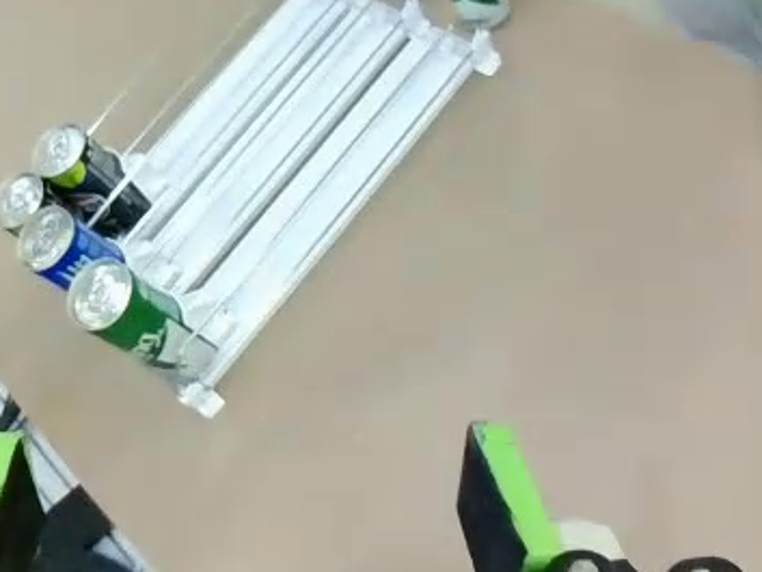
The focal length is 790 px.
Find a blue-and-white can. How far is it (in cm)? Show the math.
Position in the image: (57, 244)
Edges: (48, 279), (85, 226)
Size in the image = sqrt((85 - 48)^2 + (279 - 226)^2) = 65 px
Real size: about 4.7 cm
Depth = focal length * real size / size in the image = 790 * 4.7 / 65 = 57.1 cm
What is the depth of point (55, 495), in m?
0.785
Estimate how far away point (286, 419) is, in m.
0.575
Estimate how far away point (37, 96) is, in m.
0.864
